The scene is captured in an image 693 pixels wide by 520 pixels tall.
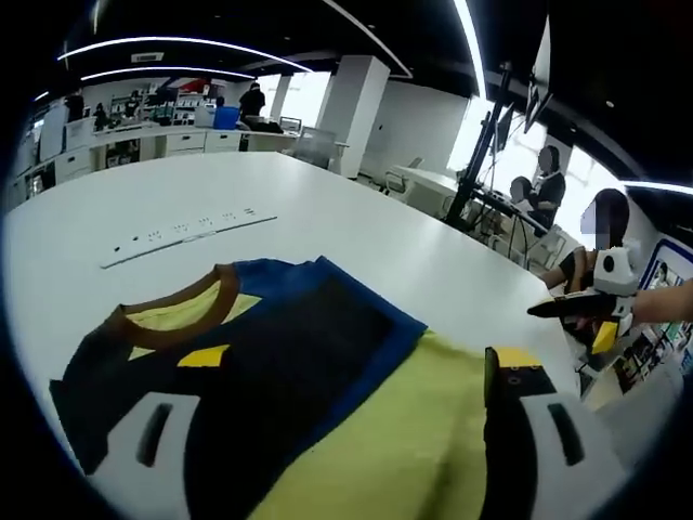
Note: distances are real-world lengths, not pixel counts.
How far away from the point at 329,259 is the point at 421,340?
15.7 centimetres

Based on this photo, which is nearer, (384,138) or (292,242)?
(292,242)

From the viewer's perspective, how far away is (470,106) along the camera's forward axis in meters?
3.542

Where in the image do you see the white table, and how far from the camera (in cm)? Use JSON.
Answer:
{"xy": [357, 233], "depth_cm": 39.7}

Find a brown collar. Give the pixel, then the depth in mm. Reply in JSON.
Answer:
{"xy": [173, 321], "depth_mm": 137}

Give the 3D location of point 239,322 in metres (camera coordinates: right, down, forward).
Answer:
(-0.097, 0.057, 0.166)

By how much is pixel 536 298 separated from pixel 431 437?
1.443 ft

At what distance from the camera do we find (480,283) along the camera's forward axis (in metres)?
0.368

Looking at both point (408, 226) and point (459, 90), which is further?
point (459, 90)

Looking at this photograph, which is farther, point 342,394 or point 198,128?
point 198,128

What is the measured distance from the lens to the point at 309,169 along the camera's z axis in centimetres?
76.3

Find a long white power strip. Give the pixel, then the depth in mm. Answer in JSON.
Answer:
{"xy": [184, 233], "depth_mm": 243}

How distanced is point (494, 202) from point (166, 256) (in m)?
0.860

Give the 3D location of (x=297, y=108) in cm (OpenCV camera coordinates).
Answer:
(-148.9, -361.1, 473.8)

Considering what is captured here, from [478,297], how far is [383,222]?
25.0 cm

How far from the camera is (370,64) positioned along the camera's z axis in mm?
3054

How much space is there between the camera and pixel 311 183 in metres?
0.598

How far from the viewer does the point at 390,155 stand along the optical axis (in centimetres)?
461.8

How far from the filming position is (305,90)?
4.535 m

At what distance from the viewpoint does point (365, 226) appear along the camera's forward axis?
0.430m
